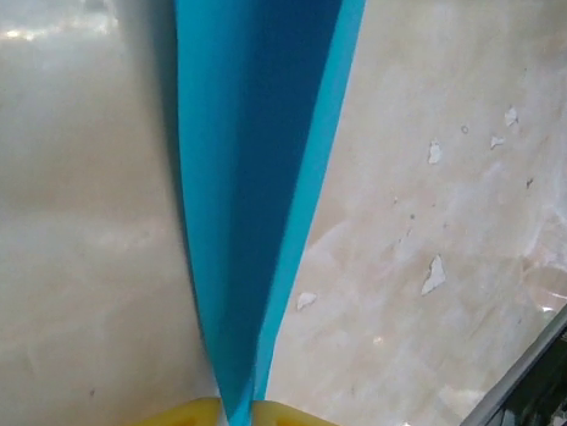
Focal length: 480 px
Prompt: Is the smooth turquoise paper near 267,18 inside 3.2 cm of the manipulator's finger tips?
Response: no

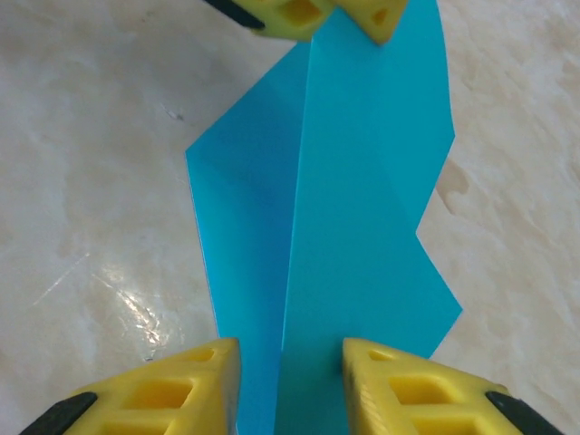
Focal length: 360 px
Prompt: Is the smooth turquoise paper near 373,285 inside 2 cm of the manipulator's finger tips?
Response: no

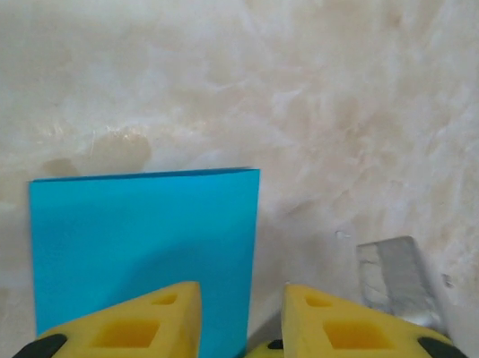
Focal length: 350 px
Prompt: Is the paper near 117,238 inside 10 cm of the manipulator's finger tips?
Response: yes

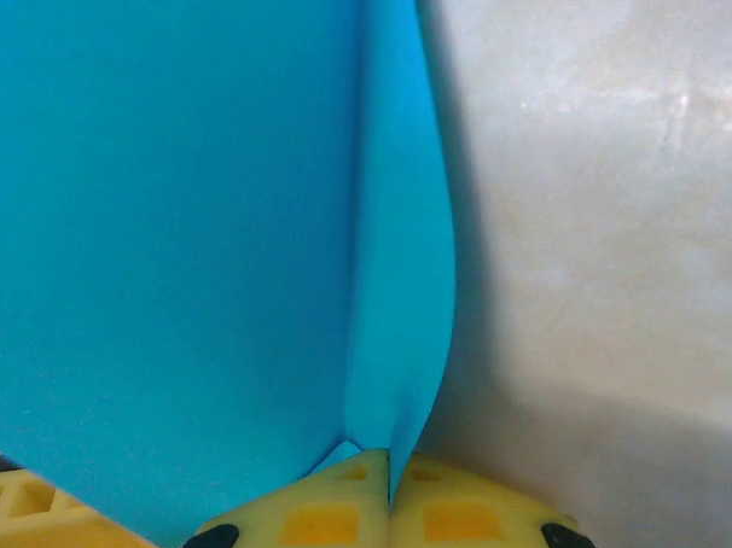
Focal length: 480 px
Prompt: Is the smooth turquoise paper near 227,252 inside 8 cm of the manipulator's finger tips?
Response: yes

